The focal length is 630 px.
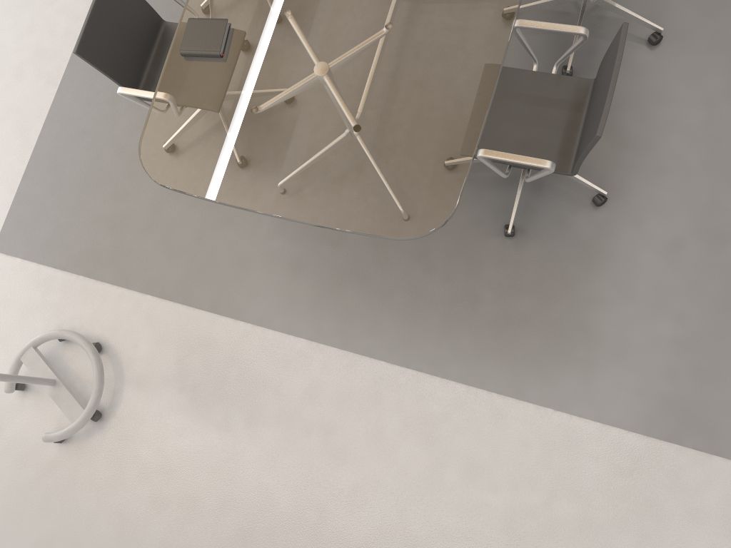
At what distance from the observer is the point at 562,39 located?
3.02 metres

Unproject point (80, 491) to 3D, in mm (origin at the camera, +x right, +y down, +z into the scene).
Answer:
(-1370, 1048, 3041)

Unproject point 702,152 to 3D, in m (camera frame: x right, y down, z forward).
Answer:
(1.47, -0.53, 2.75)

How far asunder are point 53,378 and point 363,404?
5.06 feet

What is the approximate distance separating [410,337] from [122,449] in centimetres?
149

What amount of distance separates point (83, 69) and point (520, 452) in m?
3.13

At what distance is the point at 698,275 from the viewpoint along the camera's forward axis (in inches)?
104

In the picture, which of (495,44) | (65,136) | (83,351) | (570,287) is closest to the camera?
(495,44)

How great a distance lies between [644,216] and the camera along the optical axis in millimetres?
2746

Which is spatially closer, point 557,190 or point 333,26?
point 333,26

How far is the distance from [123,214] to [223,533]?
5.55 ft

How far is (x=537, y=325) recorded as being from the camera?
9.00ft

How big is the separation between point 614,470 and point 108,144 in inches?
118

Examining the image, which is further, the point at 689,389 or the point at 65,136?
the point at 65,136

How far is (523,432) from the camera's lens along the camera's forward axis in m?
2.66

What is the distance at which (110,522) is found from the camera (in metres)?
2.97

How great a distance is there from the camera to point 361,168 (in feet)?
7.57

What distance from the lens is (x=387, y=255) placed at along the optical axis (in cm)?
297

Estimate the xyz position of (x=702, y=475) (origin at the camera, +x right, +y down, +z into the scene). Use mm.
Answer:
(1316, 788, 2475)

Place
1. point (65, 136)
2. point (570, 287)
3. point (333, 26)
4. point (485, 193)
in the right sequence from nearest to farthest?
point (333, 26) < point (570, 287) < point (485, 193) < point (65, 136)

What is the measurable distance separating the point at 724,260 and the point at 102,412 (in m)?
2.92

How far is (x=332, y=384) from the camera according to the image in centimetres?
289

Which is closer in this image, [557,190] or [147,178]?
[557,190]
